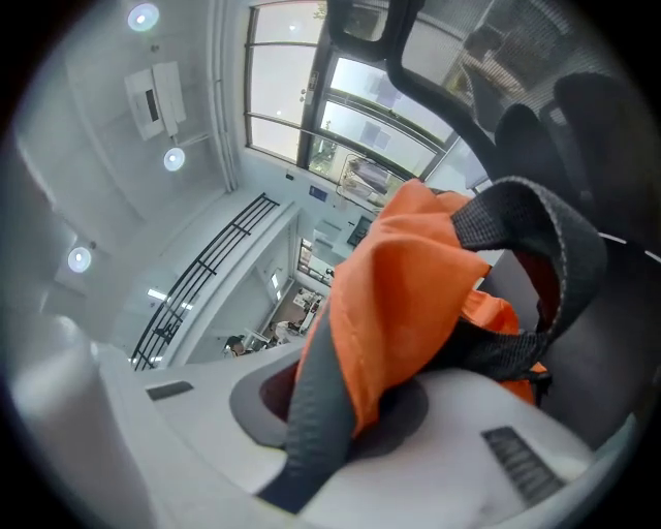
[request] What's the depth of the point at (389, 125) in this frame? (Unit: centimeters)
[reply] 209.2 centimeters.
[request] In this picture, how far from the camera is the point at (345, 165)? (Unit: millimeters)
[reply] 2807 millimeters.
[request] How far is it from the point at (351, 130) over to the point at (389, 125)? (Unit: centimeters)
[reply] 72.7 centimeters.
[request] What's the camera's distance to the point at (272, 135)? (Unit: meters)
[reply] 3.105 meters.
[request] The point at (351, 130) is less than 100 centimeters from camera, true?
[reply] No.
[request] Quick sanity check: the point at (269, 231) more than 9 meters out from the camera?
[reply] No.
